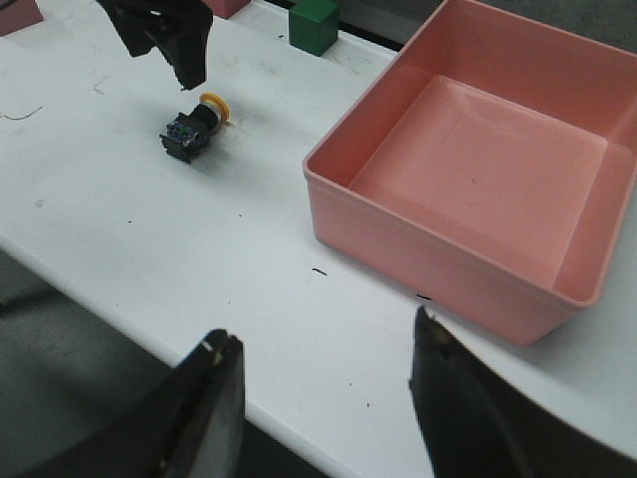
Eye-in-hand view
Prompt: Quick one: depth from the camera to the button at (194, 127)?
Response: approximately 525 mm

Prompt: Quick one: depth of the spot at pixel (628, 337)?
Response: approximately 429 mm

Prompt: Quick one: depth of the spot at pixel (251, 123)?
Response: approximately 573 mm

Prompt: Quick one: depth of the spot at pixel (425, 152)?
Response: approximately 545 mm

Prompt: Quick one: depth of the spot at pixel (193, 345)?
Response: approximately 412 mm

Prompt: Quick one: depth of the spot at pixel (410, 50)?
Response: approximately 504 mm

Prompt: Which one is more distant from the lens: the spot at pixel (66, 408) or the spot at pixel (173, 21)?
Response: the spot at pixel (66, 408)

